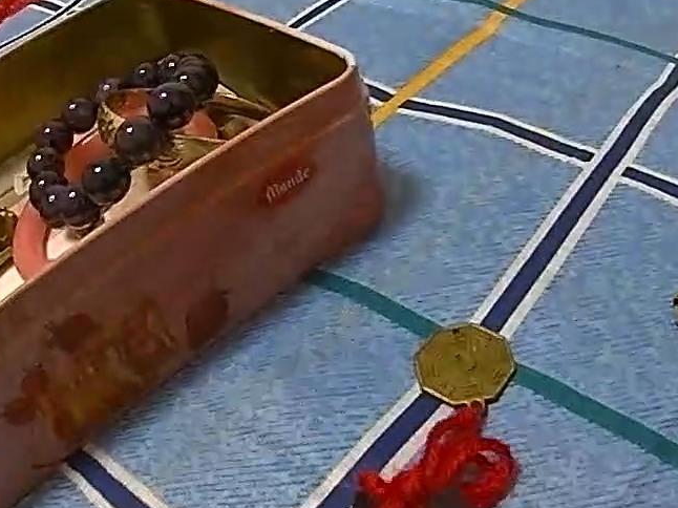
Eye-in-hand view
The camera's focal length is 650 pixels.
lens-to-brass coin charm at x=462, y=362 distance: 149 mm
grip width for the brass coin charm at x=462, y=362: 23 mm
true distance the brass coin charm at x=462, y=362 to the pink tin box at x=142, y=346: 75 mm
